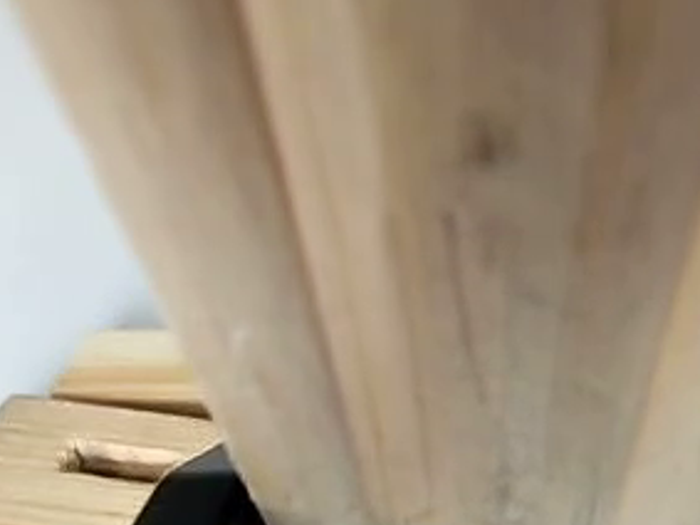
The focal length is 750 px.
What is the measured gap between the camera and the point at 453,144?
0.04 m

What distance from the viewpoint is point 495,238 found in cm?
4.2

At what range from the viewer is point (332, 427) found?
56 mm

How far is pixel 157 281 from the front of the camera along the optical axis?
5.4 cm

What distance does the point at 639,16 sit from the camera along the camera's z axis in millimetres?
35

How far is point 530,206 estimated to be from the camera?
40 mm

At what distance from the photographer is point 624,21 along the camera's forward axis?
35 millimetres

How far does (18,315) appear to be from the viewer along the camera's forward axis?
352mm

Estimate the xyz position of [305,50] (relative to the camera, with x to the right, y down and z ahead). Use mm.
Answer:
(-2, -10, 39)

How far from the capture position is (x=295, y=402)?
0.181 feet

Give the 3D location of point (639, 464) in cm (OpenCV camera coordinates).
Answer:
(2.1, 1.5, 5.2)
